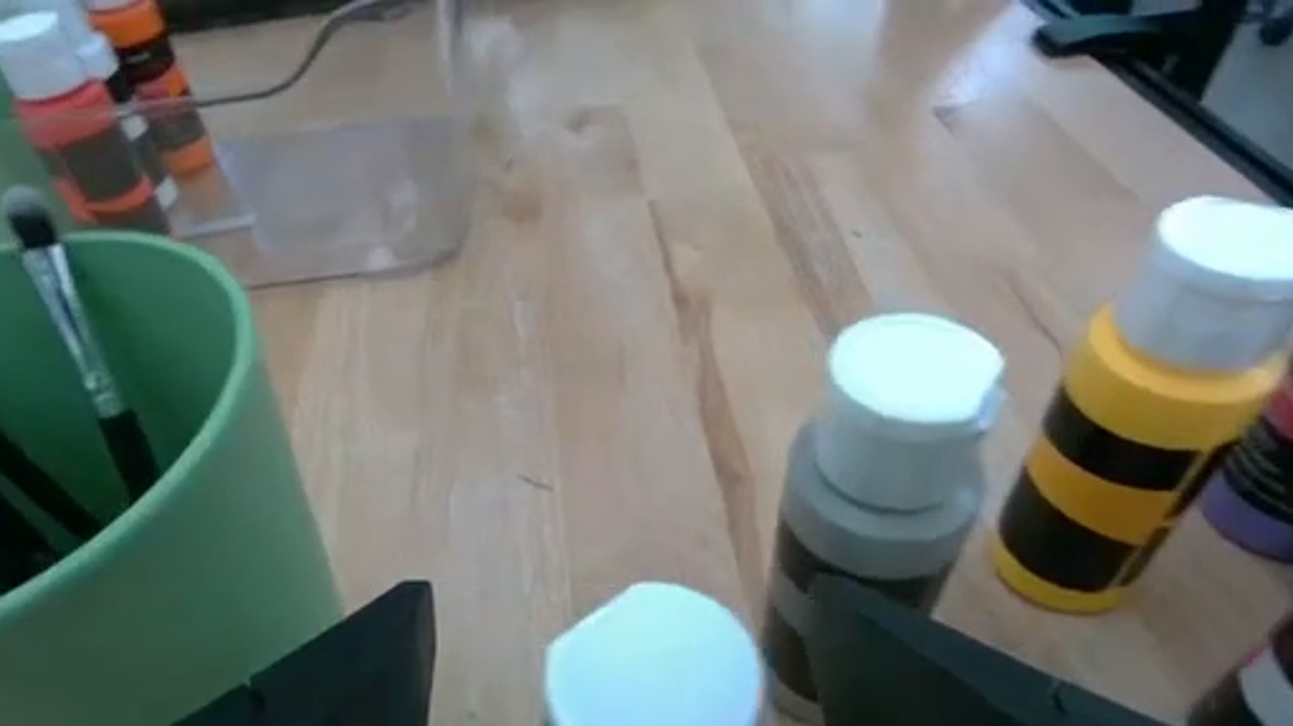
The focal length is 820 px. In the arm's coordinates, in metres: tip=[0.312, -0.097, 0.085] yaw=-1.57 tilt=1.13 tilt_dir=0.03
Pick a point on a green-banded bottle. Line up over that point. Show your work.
Green-banded bottle: at (659, 714)
Where the gripper would land: (617, 624)
Error right in the image ~ 0.005 m
Error up in the image ~ -0.014 m
Image right, in the arm's axes = (cos(yaw), sin(yaw)) = (cos(-1.57), sin(-1.57)) = (0.001, -1.000)
Image up, in the arm's axes = (-sin(yaw), cos(yaw)) = (1.000, 0.001)
Move = error right * image right + error up * image up = 0.005 * (0.001, -1.000) + (-0.014) * (1.000, 0.001) = (-0.014, -0.005) m
Target = tip + move = (0.312, -0.097) + (-0.014, -0.005) = (0.298, -0.102) m
Length of the move = sqrt((-0.014)**2 + (-0.005)**2) = 0.015 m
Lined up before the move (within 0.02 m)? 0.015 < 0.02, so yes
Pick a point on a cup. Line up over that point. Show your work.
Cup: at (105, 608)
Where the gripper would land: (617, 624)
Error right in the image ~ -0.060 m
Error up in the image ~ -0.008 m
Image right, in the arm's axes = (cos(yaw), sin(yaw)) = (cos(-1.57), sin(-1.57)) = (0.001, -1.000)
Image up, in the arm's axes = (-sin(yaw), cos(yaw)) = (1.000, 0.001)
Move = error right * image right + error up * image up = -0.060 * (0.001, -1.000) + (-0.008) * (1.000, 0.001) = (-0.008, 0.060) m
Target = tip + move = (0.312, -0.097) + (-0.008, 0.060) = (0.304, -0.037) m
Length of the move = sqrt((-0.008)**2 + 0.060**2) = 0.061 m
Lined up before the move (within 0.02 m)? 0.061 >= 0.02, so no
